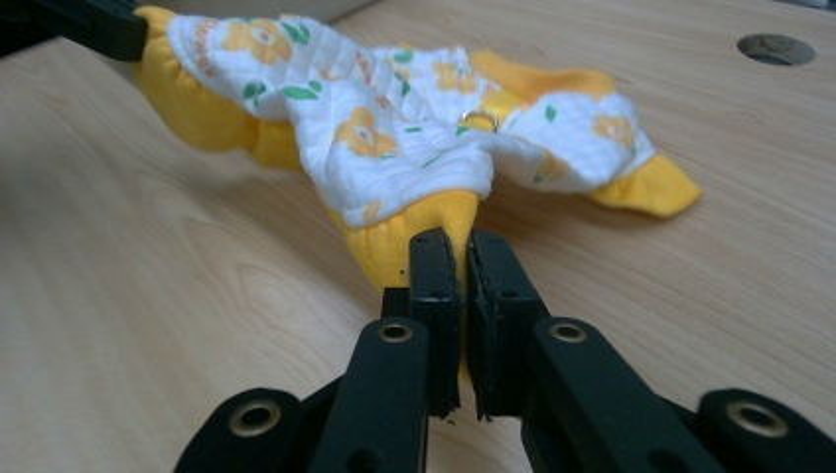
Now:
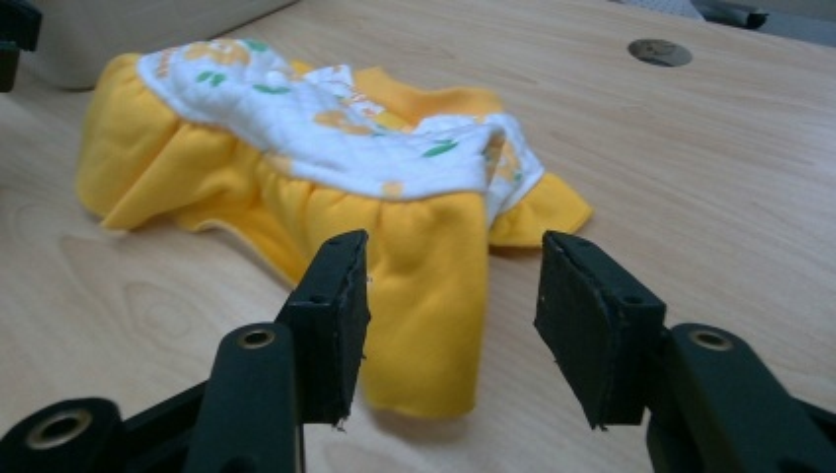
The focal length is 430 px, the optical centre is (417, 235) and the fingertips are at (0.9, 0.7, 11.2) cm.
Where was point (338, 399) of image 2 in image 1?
[452, 392]
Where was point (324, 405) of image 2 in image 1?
[441, 398]
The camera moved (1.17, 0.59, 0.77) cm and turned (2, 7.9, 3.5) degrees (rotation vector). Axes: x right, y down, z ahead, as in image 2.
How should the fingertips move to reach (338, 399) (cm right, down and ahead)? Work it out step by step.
Same point in image 1: (452, 392)
Lens distortion: small
Without the rotation = (452, 392) rotated by (-2, -7.9, -3.5) degrees = (403, 408)
Disparity in x = 403 - 338 = 65 px
Pixels from centre = 403 - 417 = -14 px
Depth = (focal length * move right - pixels from centre * move ahead) / disparity = (430 * 1.17 - (-14) * 0.77) / 65 = (503.1 - (-10.78)) / 65 = 513.88 / 65 = 7.9 cm
Right of the camera = (x - centre x) * depth / focal length = (338 - 417) * 7.9 / 430 = -1.5 cm
Down from the camera = (y - centre y) * depth / focal length = (399 - 235) * 7.9 / 430 = 3.0 cm
Offset = (right, down, depth) - fingertips = (-1.5, 3.0, 7.9) - (0.9, 0.7, 11.2) = (-2.4, 2.3, -3.3) cm
Between the fingers? maybe
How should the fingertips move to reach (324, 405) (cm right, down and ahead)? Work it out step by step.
Same point in image 1: (441, 398)
Lens distortion: small
Without the rotation = (441, 398) rotated by (-2, -7.9, -3.5) degrees = (392, 415)
Disparity in x = 392 - 324 = 68 px
Pixels from centre = 392 - 417 = -25 px
Depth = (focal length * move right - pixels from centre * move ahead) / disparity = (430 * 1.17 - (-25) * 0.77) / 68 = (503.1 - (-19.25)) / 68 = 522.35 / 68 = 7.7 cm
Right of the camera = (x - centre x) * depth / focal length = (324 - 417) * 7.7 / 430 = -1.7 cm
Down from the camera = (y - centre y) * depth / focal length = (405 - 235) * 7.7 / 430 = 3.0 cm
Offset = (right, down, depth) - fingertips = (-1.7, 3.0, 7.7) - (0.9, 0.7, 11.2) = (-2.6, 2.3, -3.5) cm
Between the fingers? maybe
